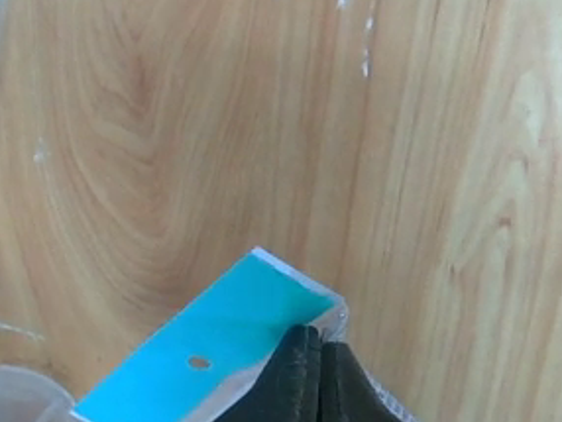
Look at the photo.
camera range to the surface at [395, 205] = 7.3 inches
camera depth of the surface at [374, 199] = 7.3 inches
shallower of the surface at [69, 309] and the surface at [264, 4] = the surface at [264, 4]
camera depth of the surface at [303, 71] = 7.1 inches
line length the surface at [303, 71] to the surface at [264, 4] = 0.7 inches
the surface at [415, 12] depth (from camera) = 6.7 inches
